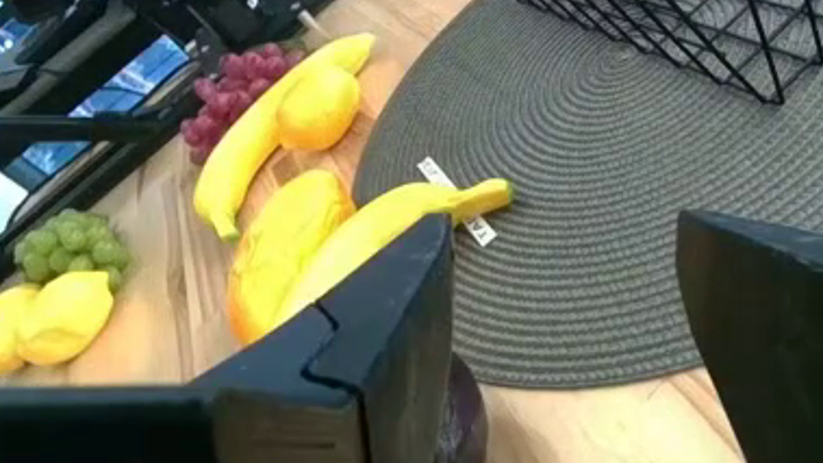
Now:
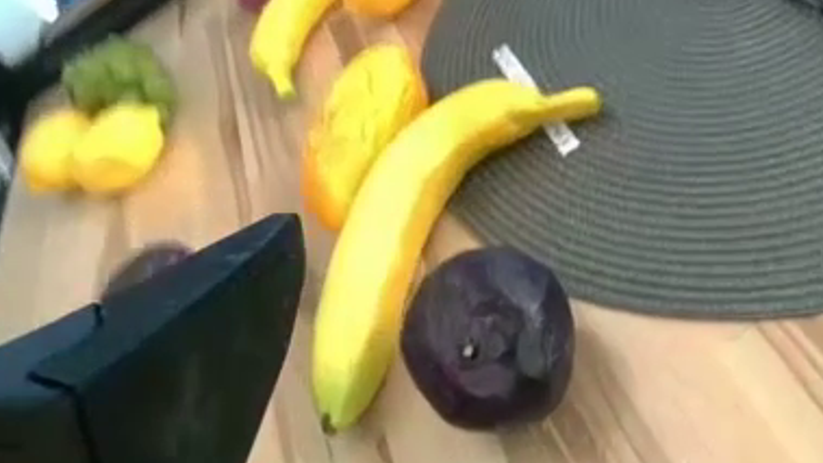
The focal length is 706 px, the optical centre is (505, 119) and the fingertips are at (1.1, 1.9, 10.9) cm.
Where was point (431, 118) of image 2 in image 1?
[350, 226]
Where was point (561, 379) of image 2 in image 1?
out of view
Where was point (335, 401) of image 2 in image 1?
out of view
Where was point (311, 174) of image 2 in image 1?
[236, 301]
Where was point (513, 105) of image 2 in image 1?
[429, 203]
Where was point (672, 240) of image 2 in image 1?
[584, 310]
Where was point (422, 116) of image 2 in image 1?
[342, 226]
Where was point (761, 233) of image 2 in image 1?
[667, 287]
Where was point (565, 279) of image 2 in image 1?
[485, 367]
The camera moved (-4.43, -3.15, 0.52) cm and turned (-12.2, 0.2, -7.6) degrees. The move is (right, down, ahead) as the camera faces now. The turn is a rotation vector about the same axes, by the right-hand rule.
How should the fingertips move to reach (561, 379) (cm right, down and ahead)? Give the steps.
Same point in image 1: out of view, so can't triangulate
Depth: about 24.9 cm
Right of the camera = (x - centre x) * depth / focal length = (561 - 505) * 24.9 / 706 = 2.0 cm
Down from the camera = (y - centre y) * depth / focal length = (379 - 119) * 24.9 / 706 = 9.2 cm
From the fingertips = (right, down, depth) - fingertips = (2.0, 9.2, 24.9) - (1.1, 1.9, 10.9) = (0.9, 7.3, 14.0) cm
Would closing now pinch that exact spot? no
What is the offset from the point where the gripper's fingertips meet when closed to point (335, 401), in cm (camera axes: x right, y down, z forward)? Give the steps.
Same point in image 1: out of view, so can't triangulate
Depth: about 28.4 cm
Right of the camera = (x - centre x) * depth / focal length = (335 - 505) * 28.4 / 706 = -6.8 cm
Down from the camera = (y - centre y) * depth / focal length = (401 - 119) * 28.4 / 706 = 11.3 cm
From the fingertips = (right, down, depth) - fingertips = (-6.8, 11.3, 28.4) - (1.1, 1.9, 10.9) = (-7.9, 9.4, 17.5) cm
Would closing now pinch that exact spot? no
